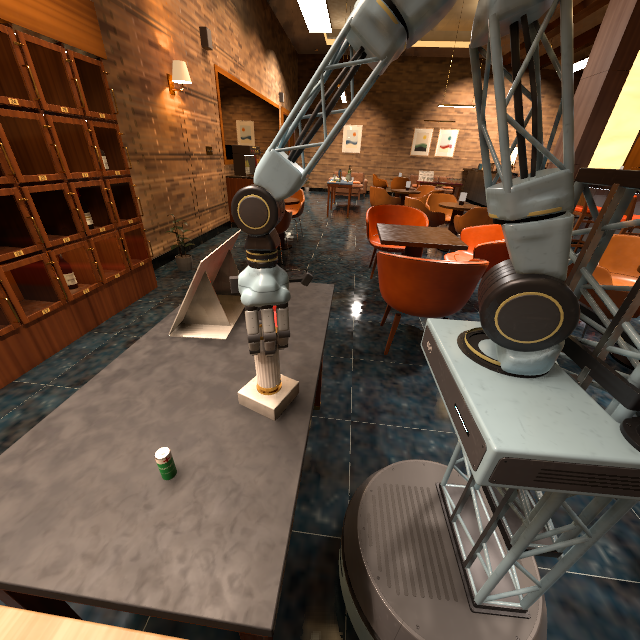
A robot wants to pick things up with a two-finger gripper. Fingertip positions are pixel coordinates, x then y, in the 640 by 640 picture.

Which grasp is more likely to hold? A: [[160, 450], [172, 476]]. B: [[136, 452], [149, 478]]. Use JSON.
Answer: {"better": "A", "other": "misses"}

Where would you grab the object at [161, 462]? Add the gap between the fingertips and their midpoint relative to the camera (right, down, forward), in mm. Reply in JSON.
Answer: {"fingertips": [[152, 470], [179, 456]], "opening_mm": 47, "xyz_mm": [-286, 267, 542]}

